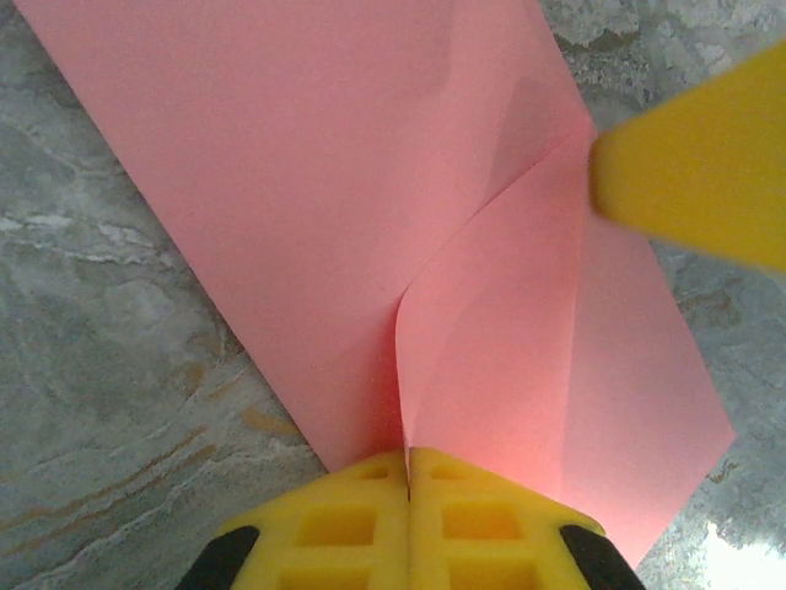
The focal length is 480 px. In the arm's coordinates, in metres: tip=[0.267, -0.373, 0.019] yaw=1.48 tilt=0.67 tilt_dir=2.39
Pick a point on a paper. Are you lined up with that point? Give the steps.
Paper: at (348, 160)
Spot straight below the gripper: (400, 473)
Offset right in the image ~ -0.013 m
Offset up in the image ~ 0.060 m
Image right, in the arm's axes = (cos(yaw), sin(yaw)) = (cos(1.48), sin(1.48)) = (0.091, 0.996)
Image up, in the arm's axes = (-sin(yaw), cos(yaw)) = (-0.996, 0.091)
Move = offset right * image right + offset up * image up = -0.013 * (0.091, 0.996) + 0.060 * (-0.996, 0.091) = (-0.061, -0.007) m
New position = tip + move = (0.267, -0.373) + (-0.061, -0.007) = (0.206, -0.380) m
Distance to move = sqrt((-0.061)**2 + (-0.007)**2) = 0.061 m
Lined up (within 0.02 m)? 0.061 >= 0.02, so no
